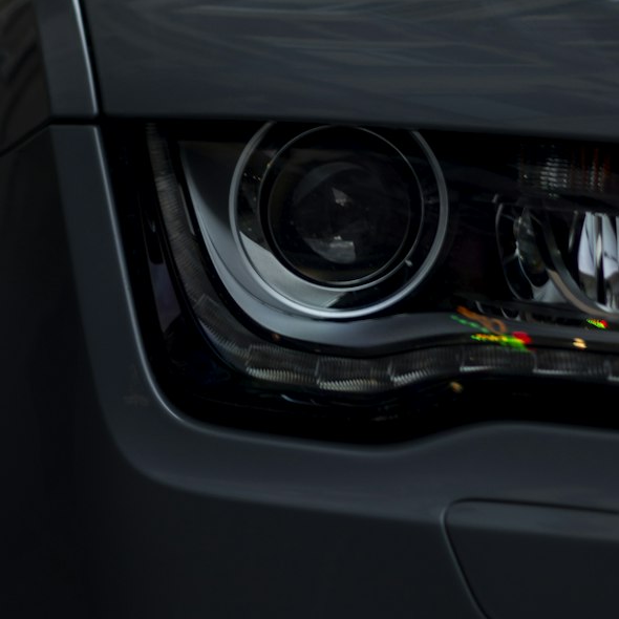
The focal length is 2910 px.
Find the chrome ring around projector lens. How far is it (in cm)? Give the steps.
Location: (338, 215)
Edges: (231, 200), (445, 229)
Size in pixels = √((445 - 231)² + (229 - 200)²) = 216 px
Real size ≈ 9.4 cm
Distance = focal length · real size / size in pixels = 2910 · 9.4 / 216 = 126.6 cm
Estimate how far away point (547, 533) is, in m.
1.18
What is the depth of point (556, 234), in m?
1.25
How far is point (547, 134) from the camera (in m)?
1.23
